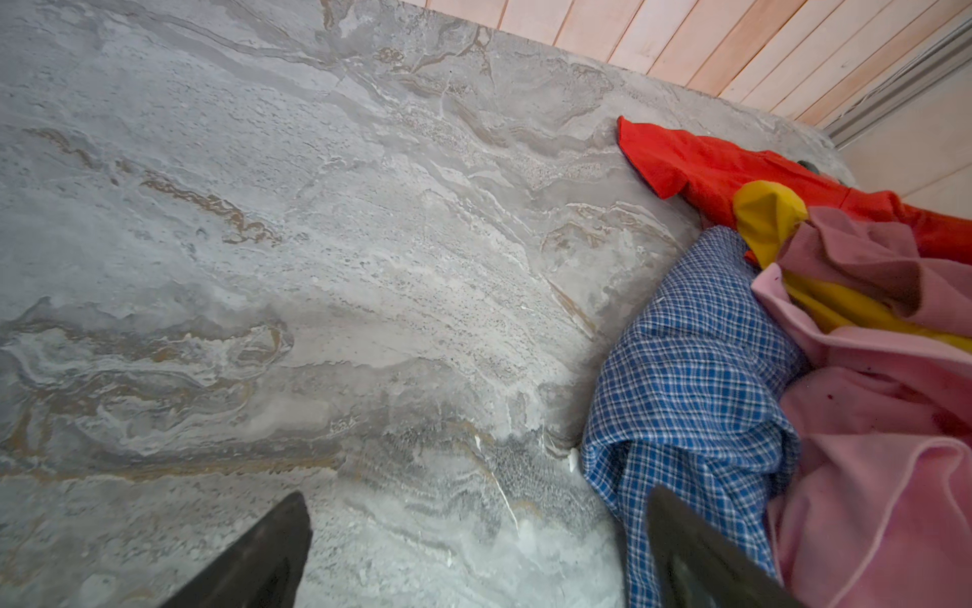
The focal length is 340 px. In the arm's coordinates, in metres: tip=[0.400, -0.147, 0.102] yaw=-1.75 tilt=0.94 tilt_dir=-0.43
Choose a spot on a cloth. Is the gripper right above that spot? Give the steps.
Cloth: pixel (690, 427)
Going straight down, the gripper lands at: (417, 496)
Offset right in the picture ≈ 0.129 m
Offset up in the picture ≈ 0.027 m
Picture right, in the arm's axes = (cos(yaw), sin(yaw)) = (cos(-1.75), sin(-1.75)) = (-0.178, -0.984)
Picture up, in the arm's axes = (-sin(yaw), cos(yaw)) = (0.984, -0.178)
Move = offset right × picture right + offset up × picture up = 0.129 × (-0.178, -0.984) + 0.027 × (0.984, -0.178) = (0.004, -0.132) m
Goal = tip + move = (0.400, -0.147) + (0.004, -0.132) = (0.404, -0.279) m
Length of the move = √(0.004² + (-0.132)²) = 0.132 m
Lined up (within 0.02 m)? 0.132 ≥ 0.02, so no
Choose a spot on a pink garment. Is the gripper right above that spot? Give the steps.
Pink garment: pixel (862, 256)
Going straight down, the gripper lands at: (417, 496)
Offset right in the picture ≈ 0.269 m
Offset up in the picture ≈ 0.128 m
Picture right, in the arm's axes = (cos(yaw), sin(yaw)) = (cos(-1.75), sin(-1.75)) = (-0.178, -0.984)
Picture up, in the arm's axes = (-sin(yaw), cos(yaw)) = (0.984, -0.178)
Move = offset right × picture right + offset up × picture up = 0.269 × (-0.178, -0.984) + 0.128 × (0.984, -0.178) = (0.078, -0.287) m
Goal = tip + move = (0.400, -0.147) + (0.078, -0.287) = (0.478, -0.434) m
Length of the move = √(0.078² + (-0.287)²) = 0.297 m
Lined up (within 0.02 m)? 0.297 ≥ 0.02, so no
